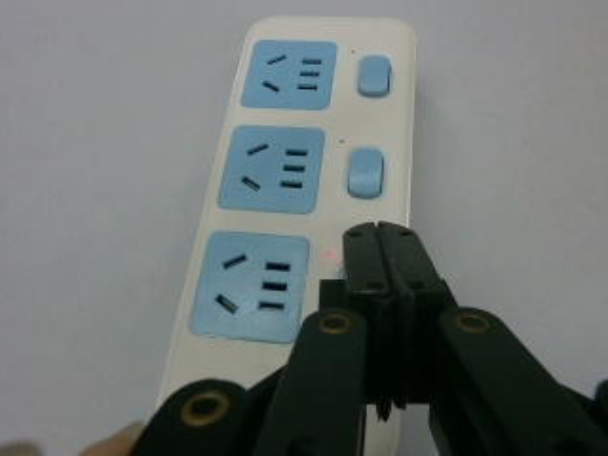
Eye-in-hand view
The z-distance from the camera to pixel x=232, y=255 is 138 millimetres.
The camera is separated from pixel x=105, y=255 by 179 millimetres.
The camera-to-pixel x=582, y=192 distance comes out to 158 millimetres.
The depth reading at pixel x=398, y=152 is 143 millimetres.
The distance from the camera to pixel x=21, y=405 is 161 millimetres.
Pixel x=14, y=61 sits 230 millimetres from the camera.
